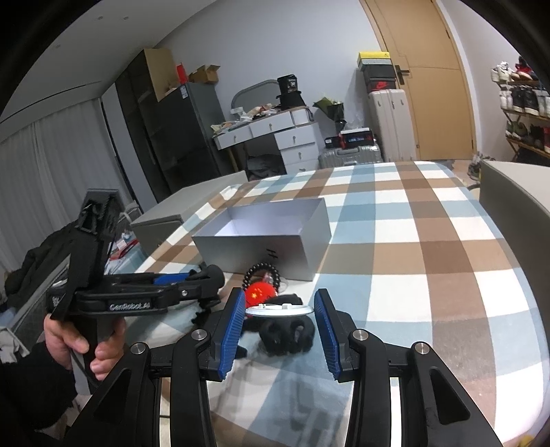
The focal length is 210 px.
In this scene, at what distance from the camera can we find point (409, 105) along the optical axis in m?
1.48

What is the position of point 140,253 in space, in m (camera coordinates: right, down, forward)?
(-0.644, 0.068, 0.816)

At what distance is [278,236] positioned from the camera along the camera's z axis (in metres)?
0.23

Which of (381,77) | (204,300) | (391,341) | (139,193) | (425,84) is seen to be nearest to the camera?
(391,341)

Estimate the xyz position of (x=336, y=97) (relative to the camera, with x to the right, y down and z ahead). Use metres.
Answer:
(0.542, -1.378, 1.685)

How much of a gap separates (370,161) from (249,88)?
4.834 feet

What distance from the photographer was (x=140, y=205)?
2.75m

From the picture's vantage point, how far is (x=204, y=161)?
6.512 feet

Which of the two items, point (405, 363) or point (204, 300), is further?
point (204, 300)

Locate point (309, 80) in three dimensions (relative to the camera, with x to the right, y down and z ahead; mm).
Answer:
(280, -1562, 1651)

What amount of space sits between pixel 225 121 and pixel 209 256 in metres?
2.36

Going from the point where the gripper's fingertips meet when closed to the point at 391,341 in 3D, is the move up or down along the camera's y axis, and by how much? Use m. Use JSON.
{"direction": "down", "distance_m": 0.050}

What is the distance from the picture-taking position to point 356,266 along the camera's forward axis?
0.24 meters

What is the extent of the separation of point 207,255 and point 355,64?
217.9 cm

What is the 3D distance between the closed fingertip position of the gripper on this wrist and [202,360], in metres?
0.07

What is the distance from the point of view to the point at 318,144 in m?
1.66

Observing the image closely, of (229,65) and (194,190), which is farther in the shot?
(229,65)

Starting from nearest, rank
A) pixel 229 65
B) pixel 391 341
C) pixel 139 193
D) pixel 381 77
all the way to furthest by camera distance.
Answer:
pixel 391 341 → pixel 381 77 → pixel 229 65 → pixel 139 193

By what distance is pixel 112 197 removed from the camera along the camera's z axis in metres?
0.13

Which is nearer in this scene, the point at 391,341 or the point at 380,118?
the point at 391,341

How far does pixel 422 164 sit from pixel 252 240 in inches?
20.69

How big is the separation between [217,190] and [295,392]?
0.62 meters

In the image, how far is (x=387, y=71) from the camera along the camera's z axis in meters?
1.12

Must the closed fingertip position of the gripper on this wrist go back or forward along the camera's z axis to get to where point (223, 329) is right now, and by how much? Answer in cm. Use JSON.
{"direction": "back", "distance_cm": 4.9}

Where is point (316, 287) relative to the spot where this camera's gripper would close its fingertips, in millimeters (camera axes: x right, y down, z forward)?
(38, 18, 103)

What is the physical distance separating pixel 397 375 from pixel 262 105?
2317 millimetres

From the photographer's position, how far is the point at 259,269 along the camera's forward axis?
247 millimetres
